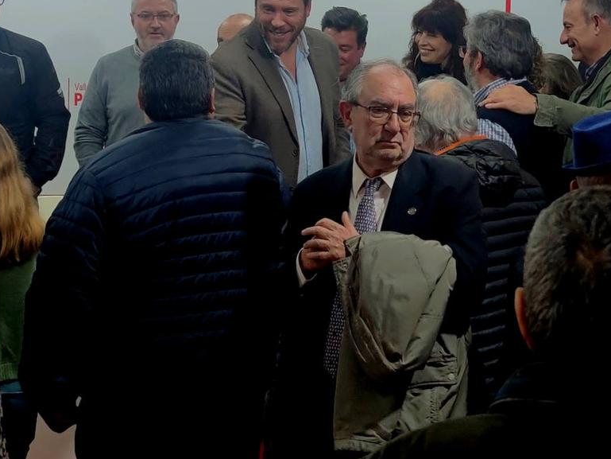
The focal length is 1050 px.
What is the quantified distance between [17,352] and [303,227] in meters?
0.90

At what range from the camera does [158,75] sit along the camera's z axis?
2317 millimetres

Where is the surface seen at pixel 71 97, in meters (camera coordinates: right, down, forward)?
(-1.25, -0.71, 5.57)

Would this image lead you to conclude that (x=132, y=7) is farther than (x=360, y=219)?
Yes

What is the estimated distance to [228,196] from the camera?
233 cm

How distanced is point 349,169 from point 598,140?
1.87ft

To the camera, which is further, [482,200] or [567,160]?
[567,160]

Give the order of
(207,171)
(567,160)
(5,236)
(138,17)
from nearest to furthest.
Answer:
1. (207,171)
2. (5,236)
3. (567,160)
4. (138,17)

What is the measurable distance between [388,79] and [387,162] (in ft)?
0.64

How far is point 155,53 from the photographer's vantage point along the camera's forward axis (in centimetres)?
232

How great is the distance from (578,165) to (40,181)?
2.88m

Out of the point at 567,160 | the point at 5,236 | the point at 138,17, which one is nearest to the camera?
the point at 5,236

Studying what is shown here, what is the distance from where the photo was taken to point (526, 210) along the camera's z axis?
2.72 metres

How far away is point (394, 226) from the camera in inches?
94.4

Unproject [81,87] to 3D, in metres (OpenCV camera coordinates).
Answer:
(-1.20, -0.76, 5.57)

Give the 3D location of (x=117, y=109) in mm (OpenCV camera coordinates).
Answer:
(-808, -515, 4473)

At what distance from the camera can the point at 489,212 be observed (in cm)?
264

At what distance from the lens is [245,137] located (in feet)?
7.95

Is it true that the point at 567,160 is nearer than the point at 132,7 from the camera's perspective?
Yes

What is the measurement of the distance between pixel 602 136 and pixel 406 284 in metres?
0.60

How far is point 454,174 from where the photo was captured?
2.44 metres

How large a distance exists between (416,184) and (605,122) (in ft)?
1.48

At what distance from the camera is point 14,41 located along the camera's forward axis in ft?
15.5
